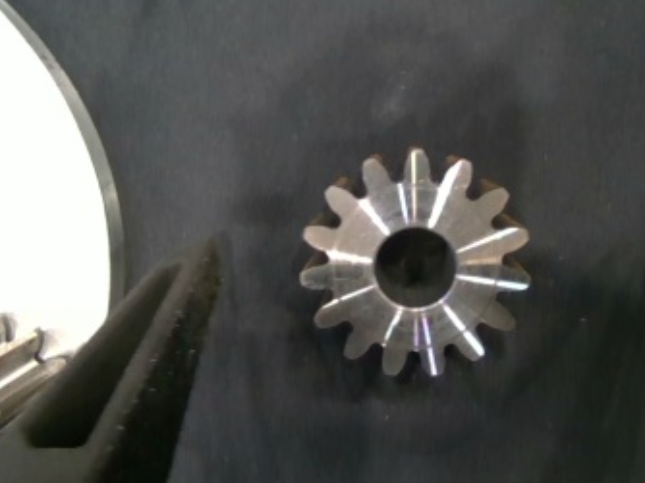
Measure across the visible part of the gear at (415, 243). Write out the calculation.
True span ~ 3.7 cm
Opposite edges: (415, 149), (415, 352)
Apparent span = 352 - 149 = 203 px
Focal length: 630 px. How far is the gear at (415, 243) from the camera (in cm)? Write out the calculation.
Depth = focal length * true span / apparent span = 630 * 3.7 / 203 = 11.5 cm
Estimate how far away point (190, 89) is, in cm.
13.1
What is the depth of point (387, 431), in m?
0.147
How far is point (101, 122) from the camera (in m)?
0.133
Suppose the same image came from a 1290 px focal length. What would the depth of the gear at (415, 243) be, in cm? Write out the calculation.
Depth = focal length * true span / apparent span = 1290 * 3.7 / 203 = 23.5 cm
